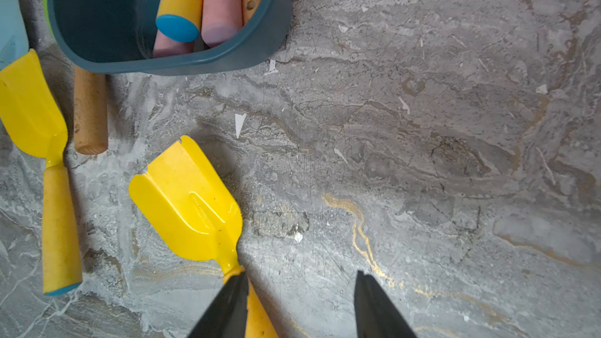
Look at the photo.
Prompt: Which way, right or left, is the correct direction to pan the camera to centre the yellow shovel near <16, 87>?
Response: Left.

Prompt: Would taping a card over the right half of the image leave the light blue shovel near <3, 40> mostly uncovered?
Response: Yes.

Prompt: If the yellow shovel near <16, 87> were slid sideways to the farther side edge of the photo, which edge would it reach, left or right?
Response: Right.

